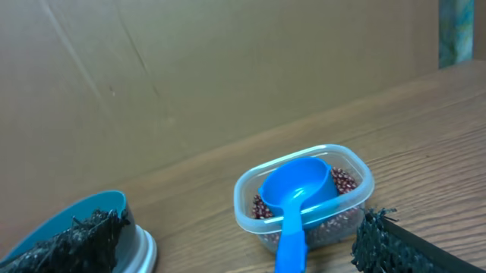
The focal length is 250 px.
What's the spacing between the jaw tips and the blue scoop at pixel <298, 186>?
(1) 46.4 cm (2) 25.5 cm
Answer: 2
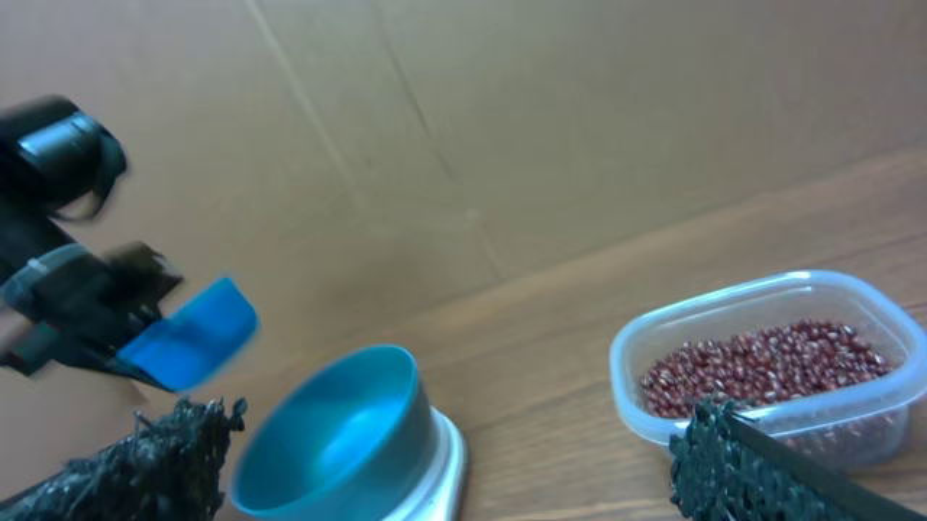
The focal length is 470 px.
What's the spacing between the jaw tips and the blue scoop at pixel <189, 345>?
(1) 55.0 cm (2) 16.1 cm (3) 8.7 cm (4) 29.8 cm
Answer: 4
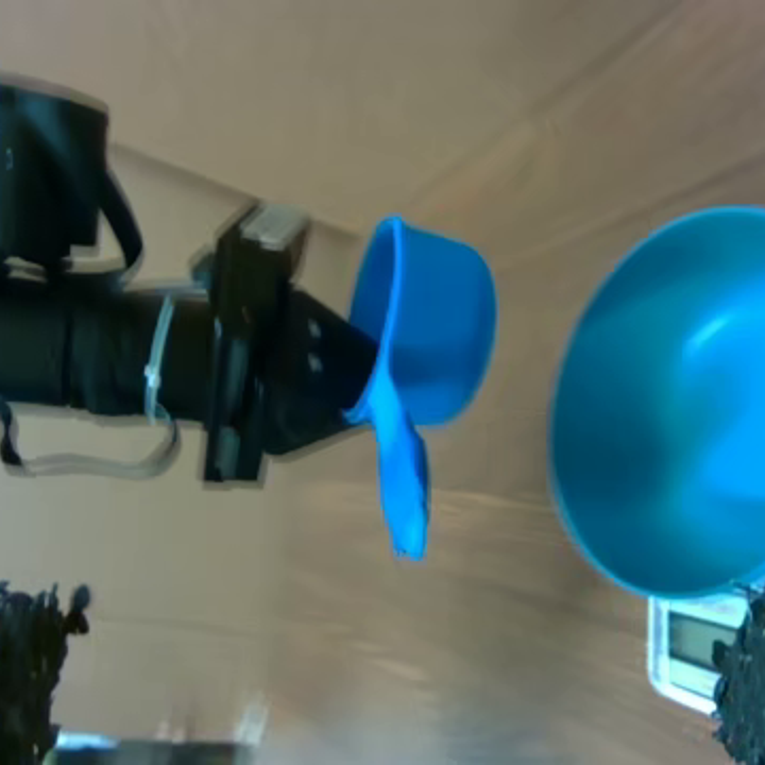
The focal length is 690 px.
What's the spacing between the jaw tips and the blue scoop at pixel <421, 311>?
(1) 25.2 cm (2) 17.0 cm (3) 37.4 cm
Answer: 2
